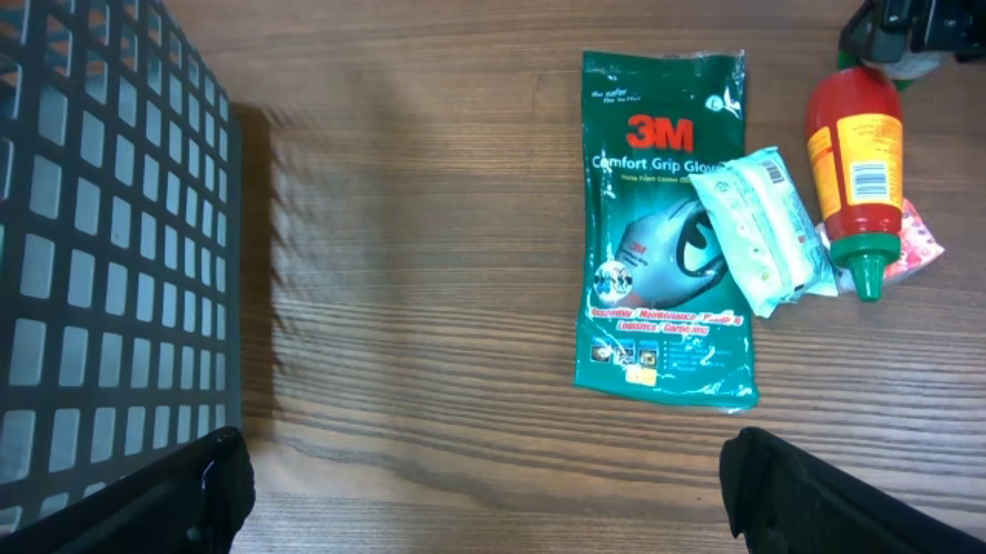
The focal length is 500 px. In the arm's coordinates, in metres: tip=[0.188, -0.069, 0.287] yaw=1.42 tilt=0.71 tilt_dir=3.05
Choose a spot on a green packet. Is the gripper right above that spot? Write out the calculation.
Green packet: at (666, 322)
Going straight down, the gripper lands at: (503, 418)
Gap right in the picture ≈ 0.123 m
Gap up in the picture ≈ 0.073 m
Picture right, in the arm's axes = (cos(yaw), sin(yaw)) = (cos(1.42), sin(1.42)) = (0.150, 0.989)
Picture up, in the arm's axes = (-sin(yaw), cos(yaw)) = (-0.989, 0.150)
Move = gap right · picture right + gap up · picture up = 0.123 · (0.150, 0.989) + 0.073 · (-0.989, 0.150) = (-0.054, 0.133) m
Goal = tip + move = (0.188, -0.069) + (-0.054, 0.133) = (0.134, 0.064) m
Length of the move = √((-0.054)² + 0.133²) = 0.144 m
Lined up (within 0.02 m)? 0.144 ≥ 0.02, so no
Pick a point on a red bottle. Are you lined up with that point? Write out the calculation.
Red bottle: at (854, 128)
Going straight down, the gripper lands at: (503, 418)
Gap right in the picture ≈ 0.257 m
Gap up in the picture ≈ 0.210 m
Picture right, in the arm's axes = (cos(yaw), sin(yaw)) = (cos(1.42), sin(1.42)) = (0.150, 0.989)
Picture up, in the arm's axes = (-sin(yaw), cos(yaw)) = (-0.989, 0.150)
Move = gap right · picture right + gap up · picture up = 0.257 · (0.150, 0.989) + 0.210 · (-0.989, 0.150) = (-0.169, 0.286) m
Goal = tip + move = (0.188, -0.069) + (-0.169, 0.286) = (0.019, 0.217) m
Length of the move = √((-0.169)² + 0.286²) = 0.332 m
Lined up (within 0.02 m)? 0.332 ≥ 0.02, so no
